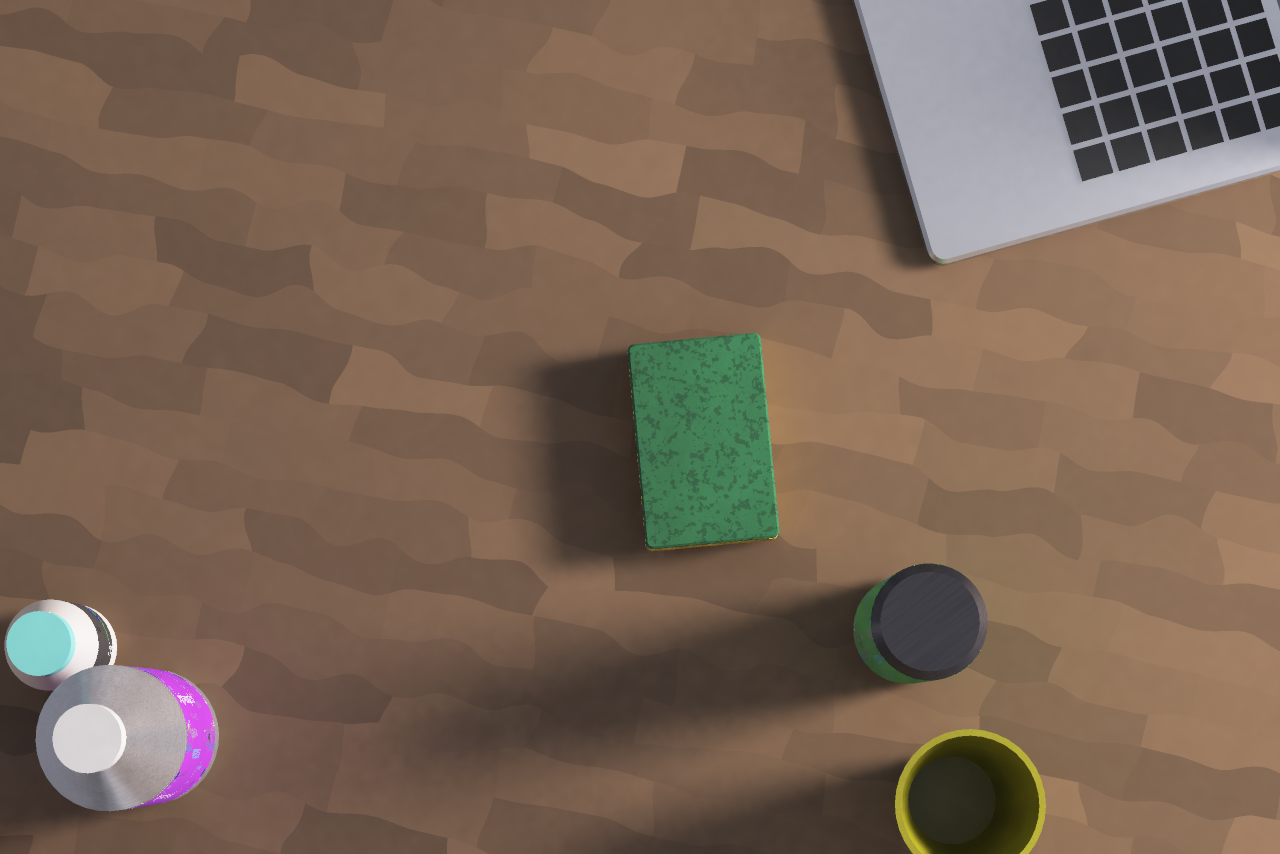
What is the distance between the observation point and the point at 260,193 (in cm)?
165.8

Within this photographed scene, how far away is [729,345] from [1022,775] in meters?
0.25

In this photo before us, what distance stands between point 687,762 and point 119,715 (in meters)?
0.30

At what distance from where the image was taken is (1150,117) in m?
1.65

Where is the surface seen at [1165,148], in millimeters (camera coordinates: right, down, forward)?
(260, -138, 1647)

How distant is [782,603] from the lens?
164.0 cm

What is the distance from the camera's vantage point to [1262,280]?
165.4 centimetres

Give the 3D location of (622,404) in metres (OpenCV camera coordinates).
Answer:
(-0.009, -0.011, 1.649)

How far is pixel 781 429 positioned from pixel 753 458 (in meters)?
0.04

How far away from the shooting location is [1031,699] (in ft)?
5.37

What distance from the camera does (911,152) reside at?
5.406 feet

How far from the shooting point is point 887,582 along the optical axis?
1.51 meters

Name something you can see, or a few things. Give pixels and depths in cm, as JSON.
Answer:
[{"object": "sponge", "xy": [703, 442], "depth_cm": 161.9}, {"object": "bottle", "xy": [126, 737], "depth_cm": 146.4}]

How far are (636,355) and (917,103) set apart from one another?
0.19 meters

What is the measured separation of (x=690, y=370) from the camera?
1.62m
